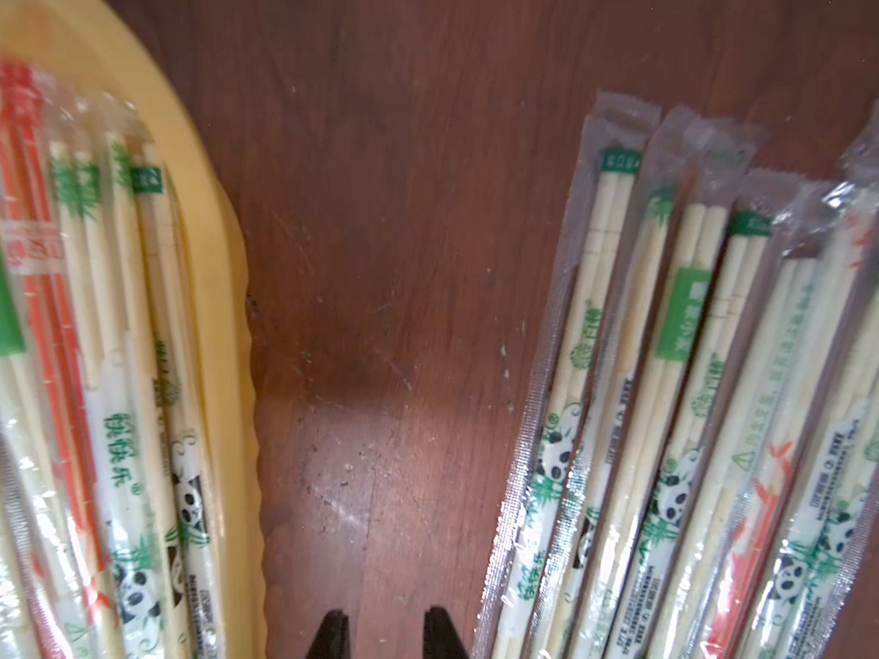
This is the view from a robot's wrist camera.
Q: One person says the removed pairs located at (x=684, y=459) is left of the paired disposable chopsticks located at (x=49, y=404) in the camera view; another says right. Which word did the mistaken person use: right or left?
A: left
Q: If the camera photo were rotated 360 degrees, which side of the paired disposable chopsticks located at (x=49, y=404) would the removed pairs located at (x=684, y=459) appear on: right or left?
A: right
